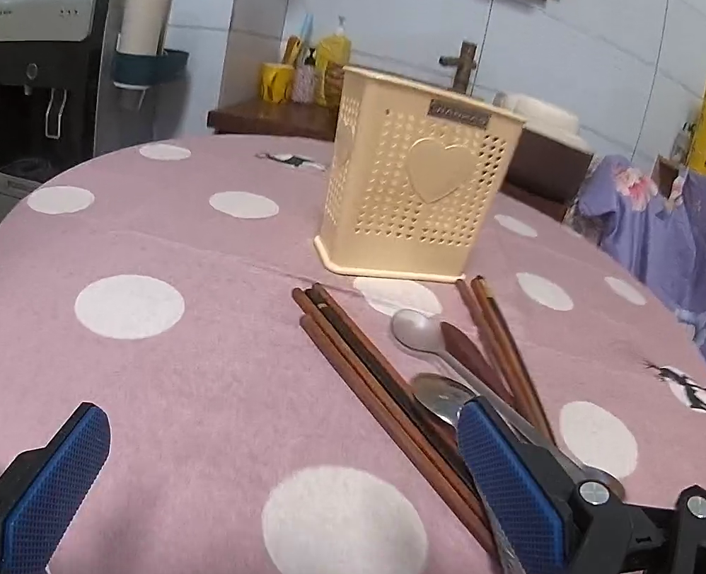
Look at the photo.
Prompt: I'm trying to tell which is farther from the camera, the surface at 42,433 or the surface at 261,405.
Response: The surface at 261,405.

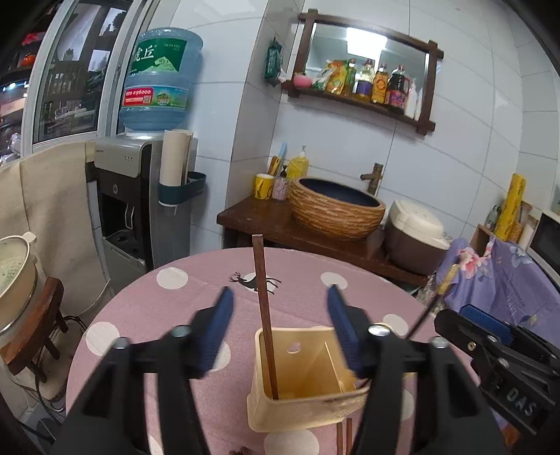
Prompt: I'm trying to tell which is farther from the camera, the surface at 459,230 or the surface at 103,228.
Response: The surface at 459,230.

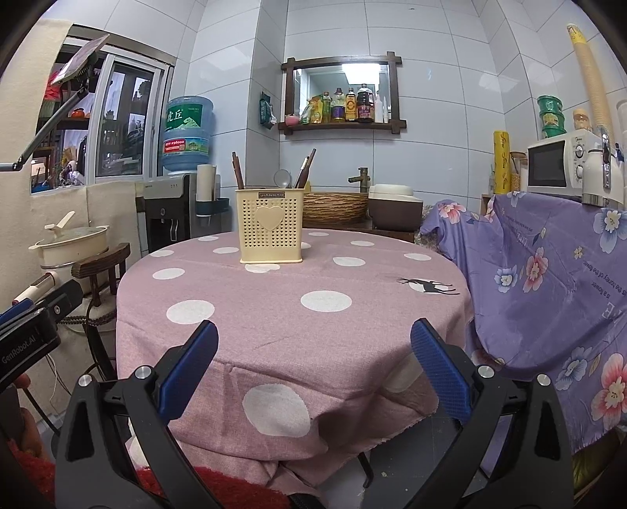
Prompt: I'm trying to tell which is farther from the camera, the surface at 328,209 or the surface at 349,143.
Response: The surface at 349,143.

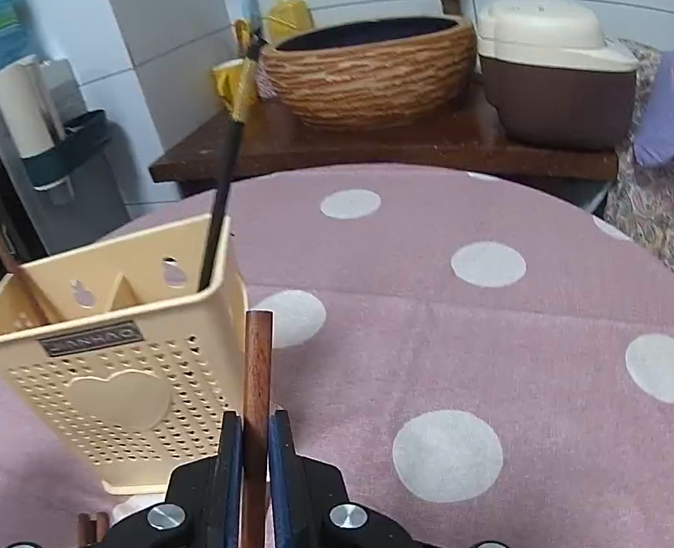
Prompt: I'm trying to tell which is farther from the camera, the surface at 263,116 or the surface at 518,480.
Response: The surface at 263,116.

